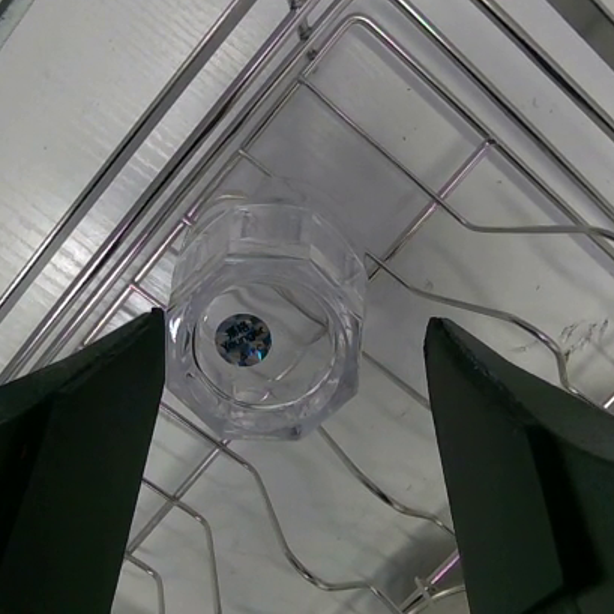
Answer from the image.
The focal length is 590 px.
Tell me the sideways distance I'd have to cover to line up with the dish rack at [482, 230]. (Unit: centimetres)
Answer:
For the dish rack at [482, 230]: 7.0 centimetres right.
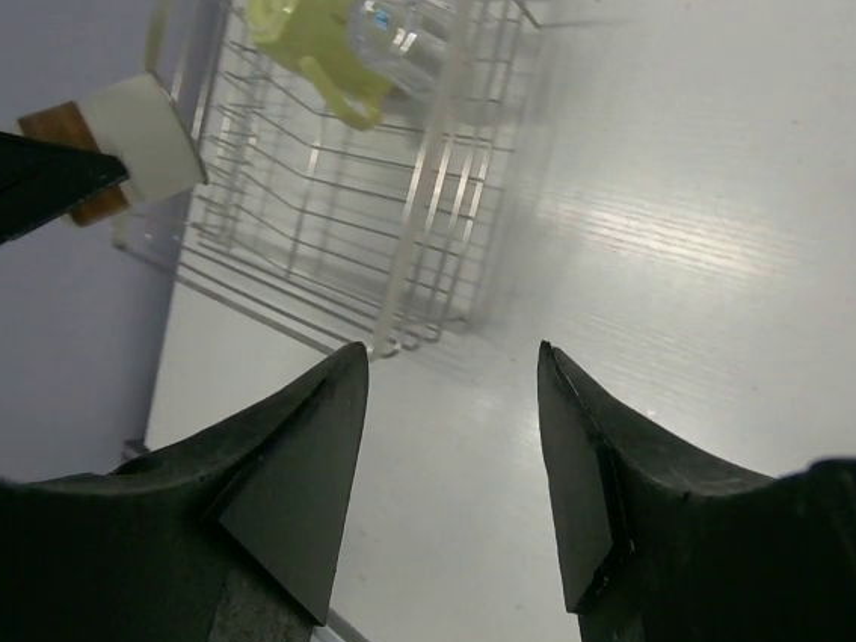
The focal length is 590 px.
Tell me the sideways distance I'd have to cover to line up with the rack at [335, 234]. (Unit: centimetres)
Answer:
For the rack at [335, 234]: 12.7 centimetres left.
